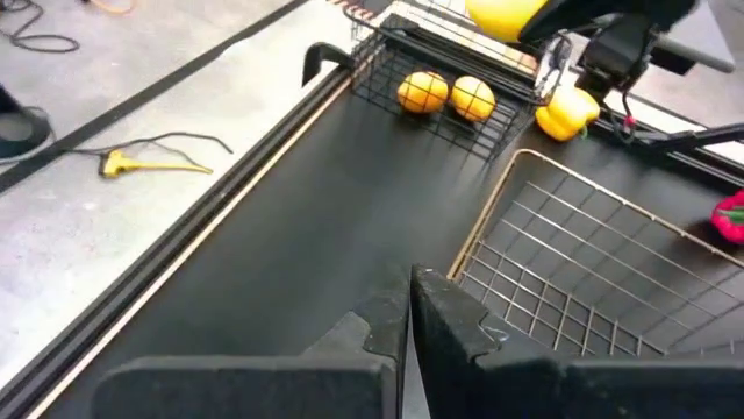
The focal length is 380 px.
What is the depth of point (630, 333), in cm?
41.4
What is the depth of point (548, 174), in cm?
55.2
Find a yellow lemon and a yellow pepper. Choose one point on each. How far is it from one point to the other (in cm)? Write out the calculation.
Yellow lemon: pixel (473, 100), depth ≈ 54.7 cm
Yellow pepper: pixel (570, 112), depth ≈ 57.0 cm
Difference across the image ≈ 15.4 cm
Depth difference = 57.0 − 54.7 = 2.3 cm
Straight-line distance = √(difference across the image² + depth difference²) = √(15.4² + 2.3²) = 15.6 cm
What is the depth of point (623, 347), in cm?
40.2
